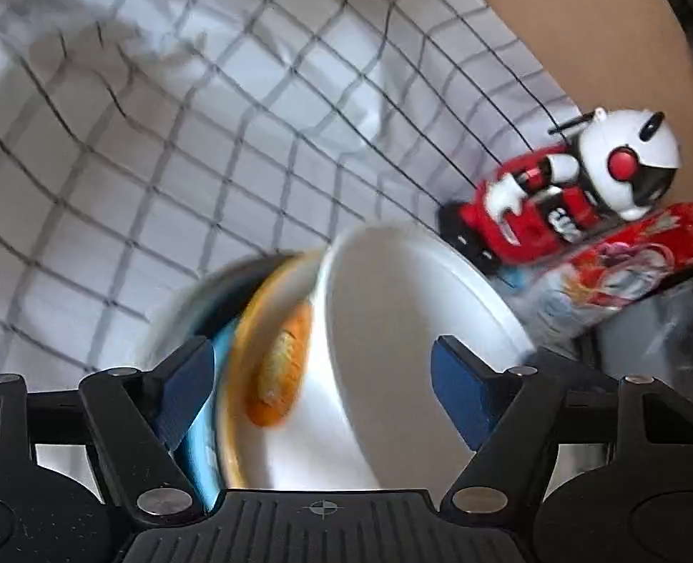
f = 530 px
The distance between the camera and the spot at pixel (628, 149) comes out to 38.5 centimeters.
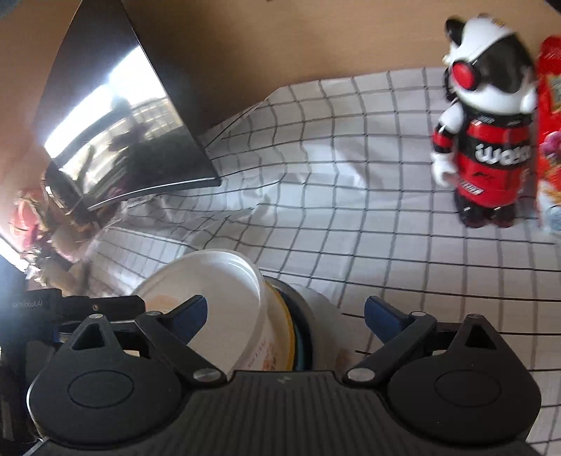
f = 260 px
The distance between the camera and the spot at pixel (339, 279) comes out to 33.0 centimeters.
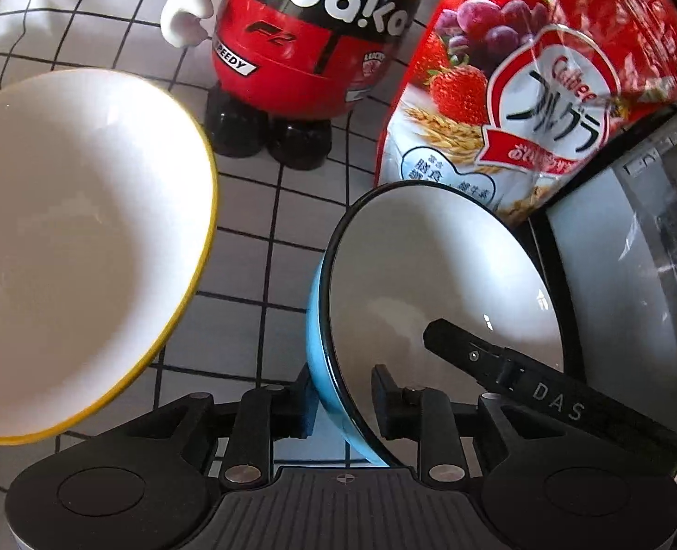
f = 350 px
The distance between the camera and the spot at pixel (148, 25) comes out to 16.6 centimeters.
